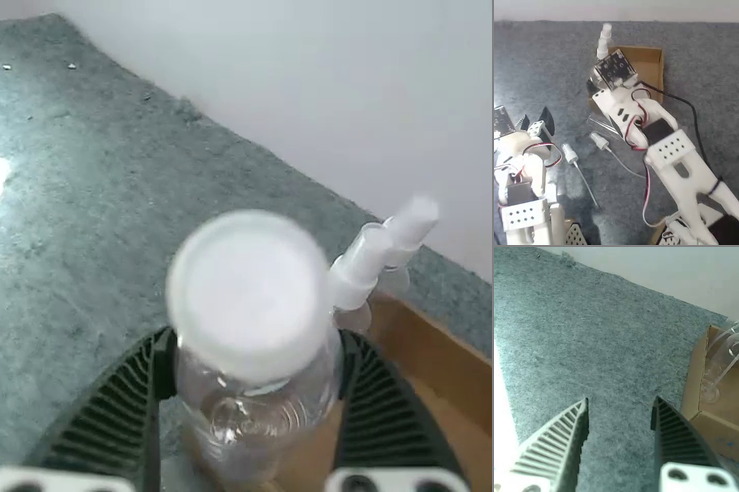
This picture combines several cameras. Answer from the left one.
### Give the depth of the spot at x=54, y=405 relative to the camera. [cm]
~26.8 centimetres

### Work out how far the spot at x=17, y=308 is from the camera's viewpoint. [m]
~0.304 metres

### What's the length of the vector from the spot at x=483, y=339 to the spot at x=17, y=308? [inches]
~13.9 inches

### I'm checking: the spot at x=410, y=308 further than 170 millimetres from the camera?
yes

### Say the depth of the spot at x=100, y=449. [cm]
~8.5 centimetres

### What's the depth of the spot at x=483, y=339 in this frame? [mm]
~377 millimetres

